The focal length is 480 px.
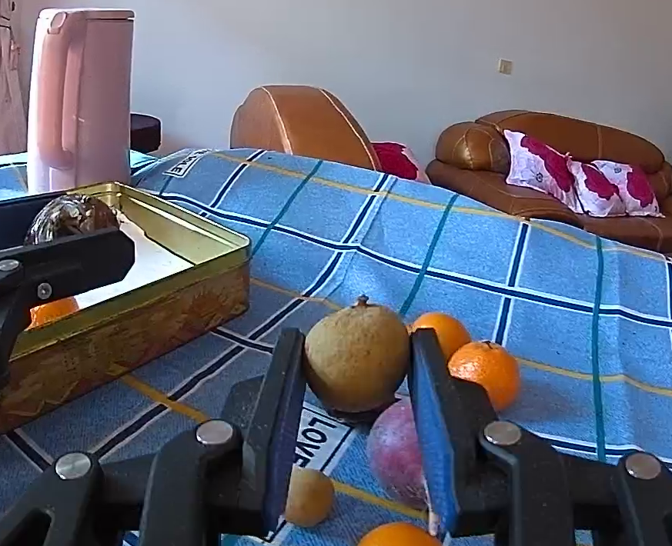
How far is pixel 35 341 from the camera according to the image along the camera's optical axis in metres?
0.20

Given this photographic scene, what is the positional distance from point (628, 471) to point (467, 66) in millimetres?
2945

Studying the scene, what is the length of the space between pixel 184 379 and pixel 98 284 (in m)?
0.14

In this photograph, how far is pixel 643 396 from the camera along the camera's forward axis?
27.7 centimetres

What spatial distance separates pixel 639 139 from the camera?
2807mm

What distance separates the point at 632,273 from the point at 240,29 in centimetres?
241.7

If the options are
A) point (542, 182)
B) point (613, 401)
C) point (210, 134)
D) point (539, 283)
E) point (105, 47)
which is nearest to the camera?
point (613, 401)

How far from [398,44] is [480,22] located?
572 mm

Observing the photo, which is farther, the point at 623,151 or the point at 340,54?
the point at 623,151

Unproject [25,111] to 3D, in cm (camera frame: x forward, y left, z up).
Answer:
(193.8, 161.2, 77.7)

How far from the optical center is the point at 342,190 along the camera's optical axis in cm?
48.2

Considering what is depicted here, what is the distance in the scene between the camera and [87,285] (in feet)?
0.43

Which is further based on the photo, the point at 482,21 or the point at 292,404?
the point at 482,21

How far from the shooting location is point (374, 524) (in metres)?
0.19

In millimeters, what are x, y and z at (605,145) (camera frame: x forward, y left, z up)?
(2709, -1804, 813)

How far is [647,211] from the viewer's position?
2.45 m

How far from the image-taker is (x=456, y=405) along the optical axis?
0.293 feet

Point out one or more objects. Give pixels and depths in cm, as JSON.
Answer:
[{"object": "small tan fruit", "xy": [309, 497], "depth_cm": 18.2}, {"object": "pink kettle", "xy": [80, 99], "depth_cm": 42.9}, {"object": "purple-red fruit", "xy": [399, 453], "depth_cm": 18.6}]
